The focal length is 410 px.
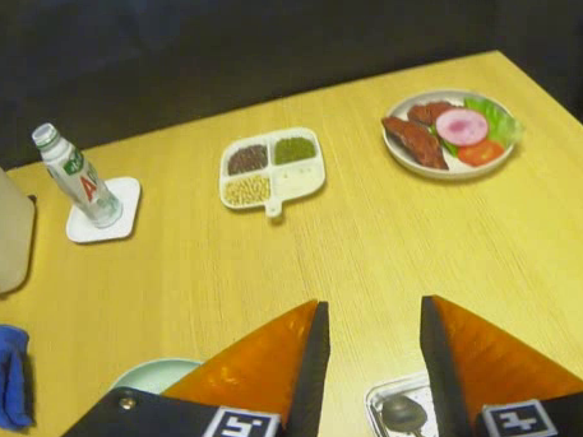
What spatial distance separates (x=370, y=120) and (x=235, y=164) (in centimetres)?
23.6

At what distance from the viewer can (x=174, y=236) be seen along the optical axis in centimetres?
56.6

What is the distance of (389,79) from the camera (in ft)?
2.29

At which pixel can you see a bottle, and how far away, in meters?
[75, 177], 0.483 meters

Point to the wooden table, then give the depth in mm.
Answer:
[568, 256], 404 mm

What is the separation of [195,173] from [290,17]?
0.32 metres

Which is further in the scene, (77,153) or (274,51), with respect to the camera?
(274,51)

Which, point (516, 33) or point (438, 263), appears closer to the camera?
point (438, 263)

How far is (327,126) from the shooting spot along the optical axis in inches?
25.97

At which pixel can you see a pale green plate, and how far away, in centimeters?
(154, 372), 41.6 centimeters

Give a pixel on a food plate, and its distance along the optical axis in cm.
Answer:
[452, 133], 55.4 cm

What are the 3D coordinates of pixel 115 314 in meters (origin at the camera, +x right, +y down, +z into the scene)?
(-0.235, 0.154, 0.495)

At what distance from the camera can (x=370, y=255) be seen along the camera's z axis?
481 millimetres

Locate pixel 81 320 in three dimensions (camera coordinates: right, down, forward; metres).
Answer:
(-0.292, 0.174, 0.493)

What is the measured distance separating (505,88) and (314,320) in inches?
26.53

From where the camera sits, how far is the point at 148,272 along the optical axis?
1.751 ft

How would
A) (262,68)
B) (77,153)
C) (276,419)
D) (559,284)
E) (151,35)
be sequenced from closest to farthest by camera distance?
(276,419), (559,284), (77,153), (151,35), (262,68)

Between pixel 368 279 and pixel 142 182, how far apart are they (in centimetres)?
40.9

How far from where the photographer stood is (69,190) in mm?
499

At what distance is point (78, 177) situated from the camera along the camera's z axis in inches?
19.11

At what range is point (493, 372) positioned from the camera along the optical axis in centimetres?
9.5
